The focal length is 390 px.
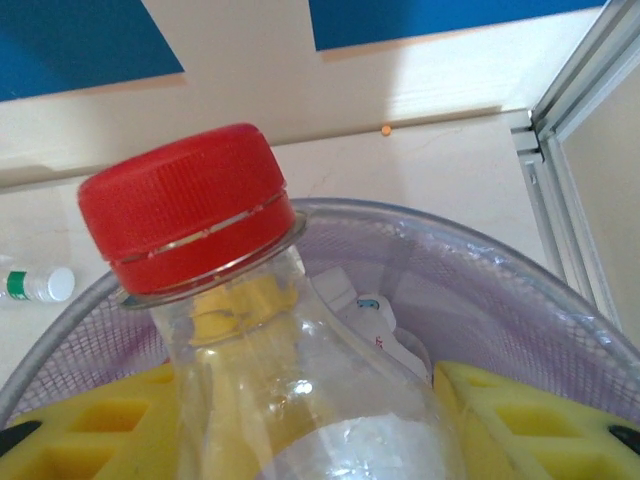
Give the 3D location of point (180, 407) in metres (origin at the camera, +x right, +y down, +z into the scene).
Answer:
(-0.026, 0.031, 0.073)

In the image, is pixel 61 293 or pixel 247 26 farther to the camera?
pixel 61 293

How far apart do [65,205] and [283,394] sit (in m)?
0.53

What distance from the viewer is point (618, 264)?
39.8cm

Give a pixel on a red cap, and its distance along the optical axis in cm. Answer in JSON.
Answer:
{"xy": [185, 204], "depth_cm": 6.0}

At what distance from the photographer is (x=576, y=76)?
1.290 feet

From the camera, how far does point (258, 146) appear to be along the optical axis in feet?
0.22

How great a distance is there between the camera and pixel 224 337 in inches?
2.71

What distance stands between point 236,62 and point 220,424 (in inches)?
14.02

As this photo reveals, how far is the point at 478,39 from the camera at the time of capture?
360 millimetres

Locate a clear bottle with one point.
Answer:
(301, 390)

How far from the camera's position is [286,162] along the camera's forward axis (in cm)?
46.9

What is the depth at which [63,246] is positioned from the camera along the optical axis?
18.53 inches

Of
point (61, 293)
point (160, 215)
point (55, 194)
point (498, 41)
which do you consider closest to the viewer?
point (160, 215)

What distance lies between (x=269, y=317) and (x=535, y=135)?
1.645ft

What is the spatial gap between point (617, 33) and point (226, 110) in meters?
0.37

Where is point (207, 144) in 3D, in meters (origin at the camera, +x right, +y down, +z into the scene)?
(-0.018, -0.015, 0.062)

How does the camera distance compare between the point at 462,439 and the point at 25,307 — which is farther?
the point at 25,307

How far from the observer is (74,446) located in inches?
2.30
